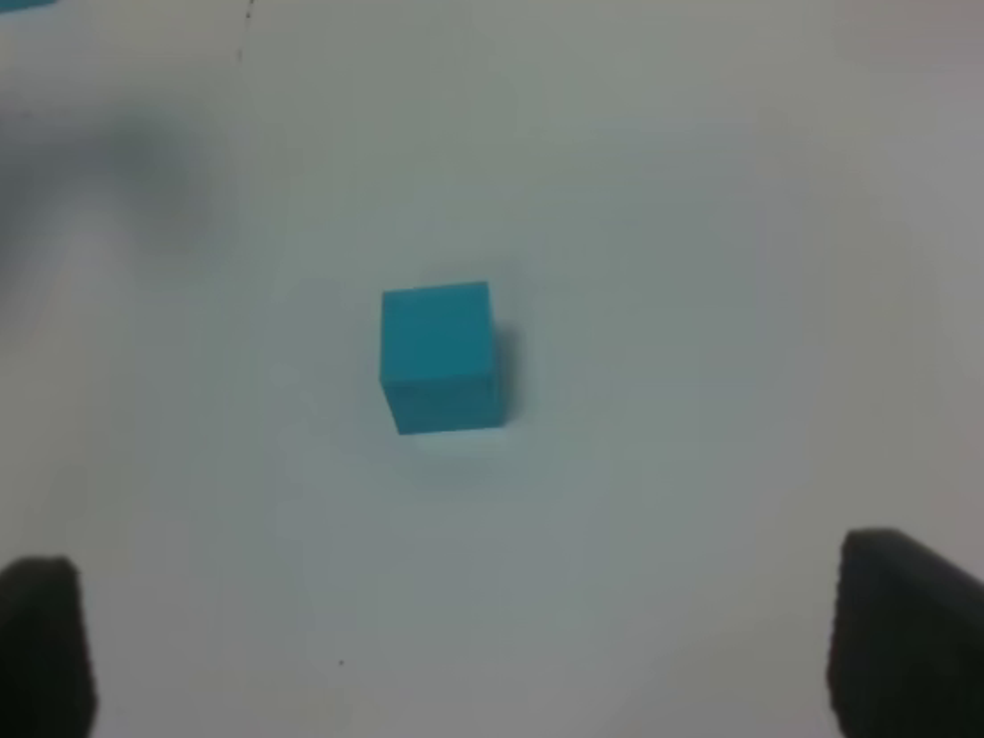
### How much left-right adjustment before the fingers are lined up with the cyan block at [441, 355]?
Just about 1.4 centimeters right.

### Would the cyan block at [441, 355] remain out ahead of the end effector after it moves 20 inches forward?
No.

